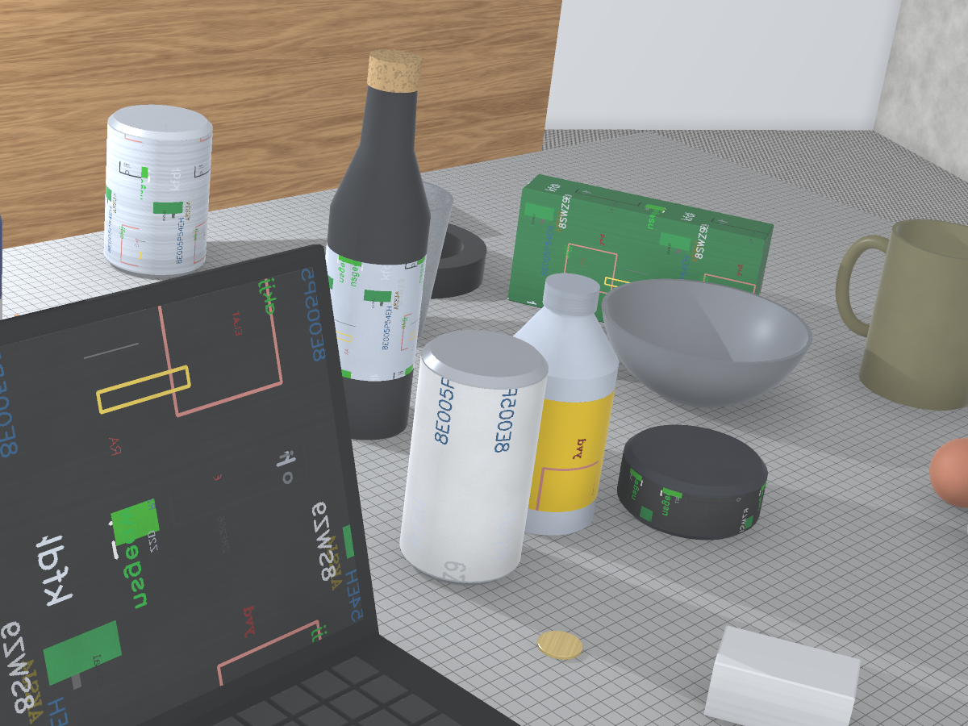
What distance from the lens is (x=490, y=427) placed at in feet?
2.798

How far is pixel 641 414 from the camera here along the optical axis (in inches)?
43.90

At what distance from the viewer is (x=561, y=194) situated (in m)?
1.229

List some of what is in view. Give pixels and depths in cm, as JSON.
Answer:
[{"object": "can", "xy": [157, 190], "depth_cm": 119.7}]

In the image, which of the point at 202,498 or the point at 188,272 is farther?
the point at 188,272

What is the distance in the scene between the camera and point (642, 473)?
96.8 cm

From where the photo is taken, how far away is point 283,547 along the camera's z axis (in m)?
0.777

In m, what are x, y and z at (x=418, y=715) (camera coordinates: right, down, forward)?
(-0.030, 0.159, 0.765)

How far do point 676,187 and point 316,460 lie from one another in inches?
33.63

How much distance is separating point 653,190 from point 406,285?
60.5 cm

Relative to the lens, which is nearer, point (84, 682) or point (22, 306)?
point (84, 682)

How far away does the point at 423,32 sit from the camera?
1679 mm

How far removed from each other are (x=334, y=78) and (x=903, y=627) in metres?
0.900

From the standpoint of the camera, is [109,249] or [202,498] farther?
[109,249]

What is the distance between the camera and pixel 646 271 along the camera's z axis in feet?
4.024

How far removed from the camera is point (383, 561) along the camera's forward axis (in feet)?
2.978

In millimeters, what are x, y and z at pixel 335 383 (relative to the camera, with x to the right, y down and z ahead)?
(-70, 10, 796)

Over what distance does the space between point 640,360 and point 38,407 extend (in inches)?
20.12
